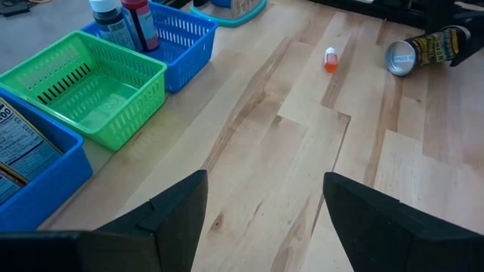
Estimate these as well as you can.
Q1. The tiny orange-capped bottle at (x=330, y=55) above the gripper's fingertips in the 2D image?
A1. yes

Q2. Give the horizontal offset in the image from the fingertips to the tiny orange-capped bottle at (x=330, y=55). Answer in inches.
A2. 4.6 in right

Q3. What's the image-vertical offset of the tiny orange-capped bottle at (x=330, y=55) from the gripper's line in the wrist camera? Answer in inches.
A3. 1.9 in up

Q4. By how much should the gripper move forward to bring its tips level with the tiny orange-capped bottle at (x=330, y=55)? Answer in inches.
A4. approx. 11.4 in

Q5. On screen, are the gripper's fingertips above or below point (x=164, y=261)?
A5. above

